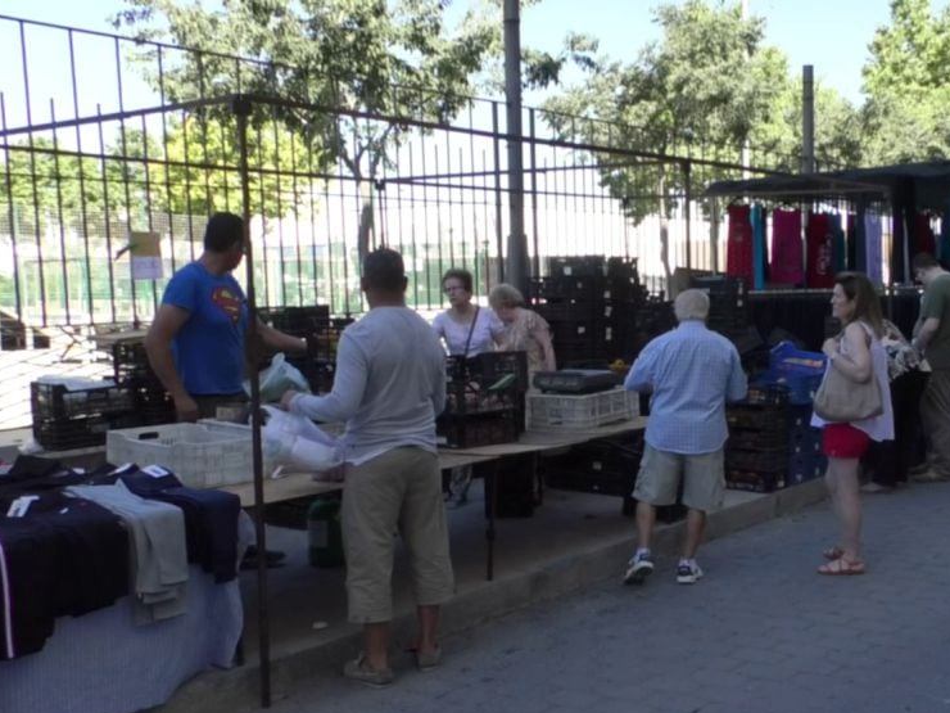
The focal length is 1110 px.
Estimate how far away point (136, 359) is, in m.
6.746
